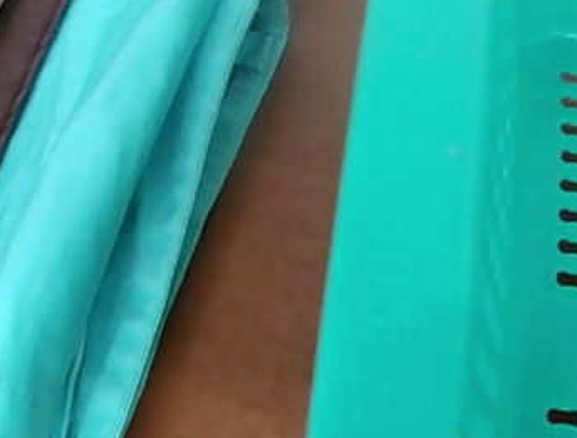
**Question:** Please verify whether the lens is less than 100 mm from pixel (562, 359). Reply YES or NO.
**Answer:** NO

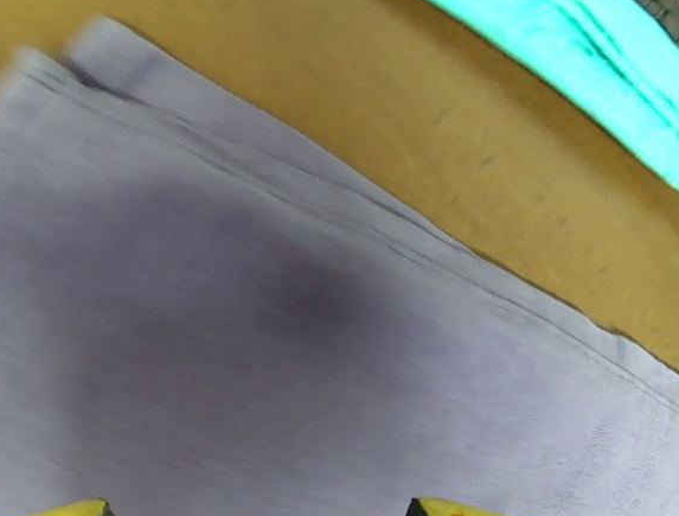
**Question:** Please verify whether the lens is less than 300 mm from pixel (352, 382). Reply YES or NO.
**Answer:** YES

